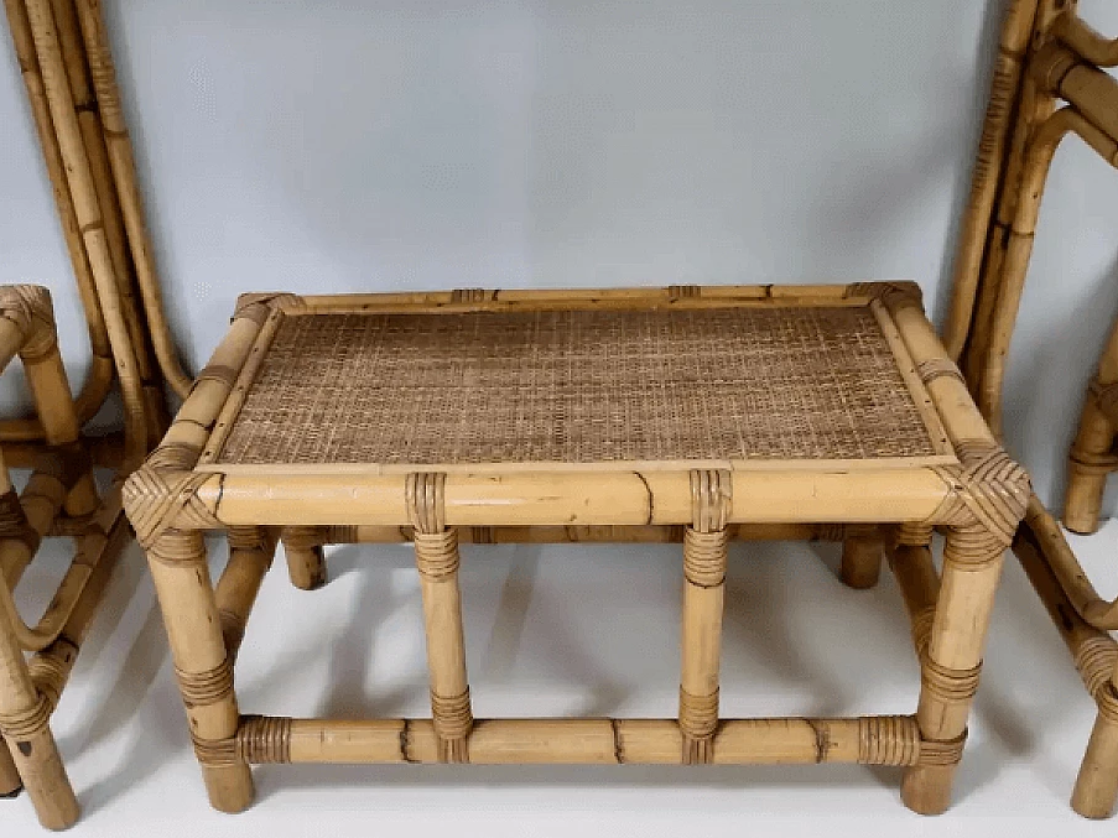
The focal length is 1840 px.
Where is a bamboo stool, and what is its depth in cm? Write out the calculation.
Pixel: (587, 469)
Endpoints: (125, 501), (1025, 495)
Apparent size = sqrt((1025 - 125)^2 + (501 - 495)^2) = 900 px
Actual size ≈ 62.9 cm
Depth = focal length * actual size / apparent size = 1840 * 62.9 / 900 = 128.6 cm
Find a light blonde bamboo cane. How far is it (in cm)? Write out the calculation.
Pixel: (586, 740)
Endpoints: (239, 740), (919, 740)
Apparent size = 919 - 239 = 680 px
Actual size ≈ 48.6 cm
Depth = focal length * actual size / apparent size = 1840 * 48.6 / 680 = 131.5 cm
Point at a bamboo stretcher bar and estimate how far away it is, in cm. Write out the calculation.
Pixel: (575, 501)
Endpoints: (182, 520), (942, 495)
Apparent size = sqrt((942 - 182)^2 + (520 - 495)^2) = 760 px
Actual size ≈ 49.3 cm
Depth = focal length * actual size / apparent size = 1840 * 49.3 / 760 = 119.4 cm
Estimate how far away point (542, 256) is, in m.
1.508
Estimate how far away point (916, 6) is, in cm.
138.7
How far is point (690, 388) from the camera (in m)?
1.312
